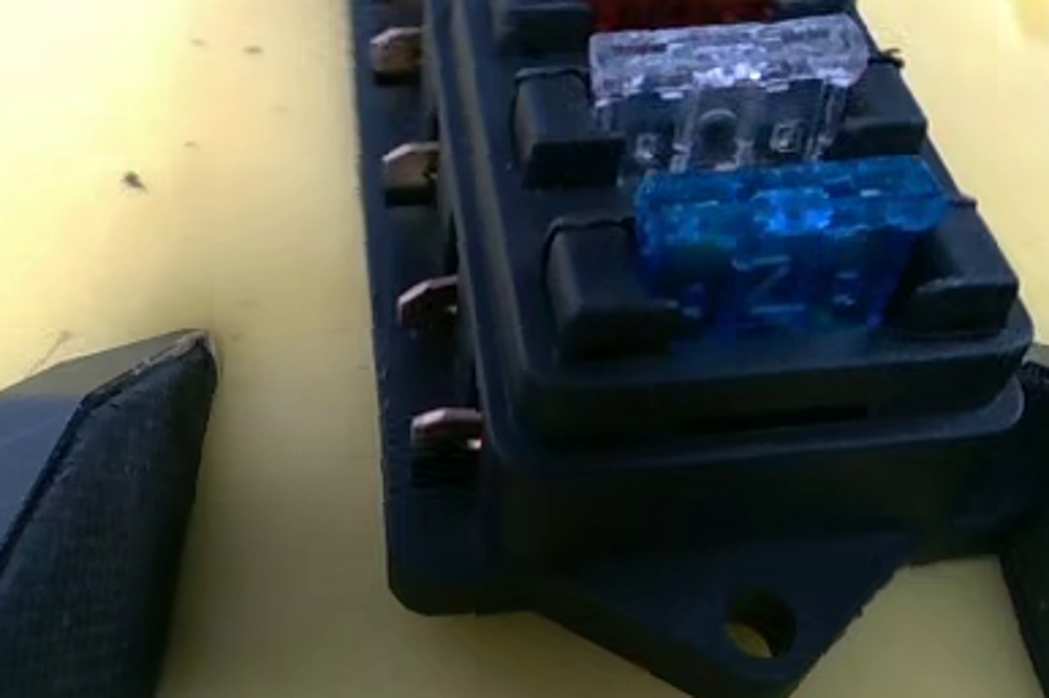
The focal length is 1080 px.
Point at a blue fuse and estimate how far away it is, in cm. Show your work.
Position in the image: (797, 245)
Endpoints: (789, 167), (801, 327)
Size in the image = sqrt((801 - 789)**2 + (327 - 167)**2) = 160 px
Real size ~ 1.1 cm
Distance from the camera = focal length * real size / size in the image = 1080 * 1.1 / 160 = 7.4 cm
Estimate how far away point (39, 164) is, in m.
0.121
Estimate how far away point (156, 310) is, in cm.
10.9
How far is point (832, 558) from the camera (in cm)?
8.3
